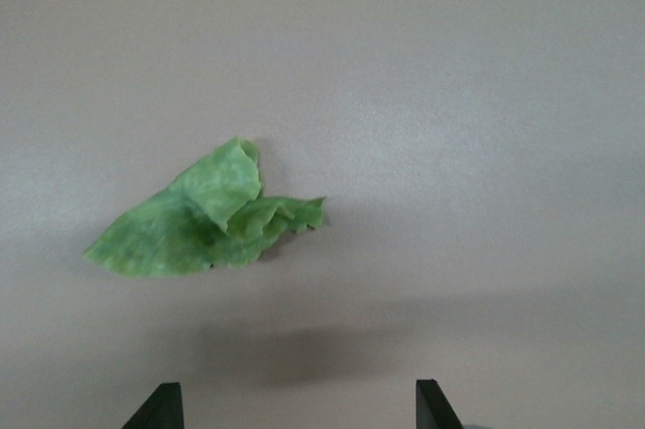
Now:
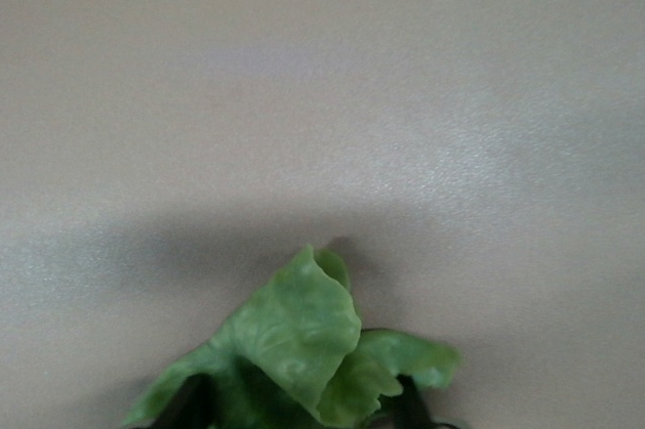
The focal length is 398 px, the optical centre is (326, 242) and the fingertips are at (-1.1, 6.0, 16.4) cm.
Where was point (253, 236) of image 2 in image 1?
[204, 128]
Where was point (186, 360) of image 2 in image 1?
[151, 197]
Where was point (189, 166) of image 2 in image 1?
[164, 78]
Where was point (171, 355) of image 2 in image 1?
[144, 196]
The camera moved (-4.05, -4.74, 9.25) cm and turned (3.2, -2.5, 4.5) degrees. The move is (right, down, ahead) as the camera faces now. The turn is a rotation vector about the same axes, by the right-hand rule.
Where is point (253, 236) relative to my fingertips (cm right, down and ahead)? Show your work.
Same point in image 1: (204, 128)
Lens distortion: small
Without the rotation = (204, 128) rotated by (-3.2, 2.5, -4.5) degrees = (217, 162)
Disparity in y = 162 - 236 = -74 px
Pixels from centre = 162 - 242 = -80 px
Depth = (focal length · move down - pixels from centre · move ahead) / disparity = (398 · (-4.74) - (-80) · 9.25) / (-74) = (-1886.52 - (-740)) / (-74) = -1146.52 / (-74) = 15.5 cm
Right of the camera = (x - centre x) · depth / focal length = (253 - 326) · 15.5 / 398 = -2.8 cm
Down from the camera = (y - centre y) · depth / focal length = (236 - 242) · 15.5 / 398 = -0.2 cm
From the fingertips = (right, down, depth) - fingertips = (-2.8, -0.2, 15.5) - (-1.1, 6.0, 16.4) = (-1.7, -6.2, -0.9) cm
Would closing now pinch that exact spot? no
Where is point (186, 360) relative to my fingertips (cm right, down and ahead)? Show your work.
Same point in image 1: (151, 197)
Lens distortion: small
Without the rotation = (151, 197) rotated by (-3.2, 2.5, -4.5) degrees = (170, 233)
Disparity in y = 233 - 360 = -127 px
Pixels from centre = 233 - 242 = -9 px
Depth = (focal length · move down - pixels from centre · move ahead) / disparity = (398 · (-4.74) - (-9) · 9.25) / (-127) = (-1886.52 - (-83.25)) / (-127) = -1803.27 / (-127) = 14.2 cm
Right of the camera = (x - centre x) · depth / focal length = (186 - 326) · 14.2 / 398 = -5.0 cm
Down from the camera = (y - centre y) · depth / focal length = (360 - 242) · 14.2 / 398 = 4.2 cm
From the fingertips = (right, down, depth) - fingertips = (-5.0, 4.2, 14.2) - (-1.1, 6.0, 16.4) = (-3.9, -1.8, -2.2) cm
Would closing now pinch that exact spot? no
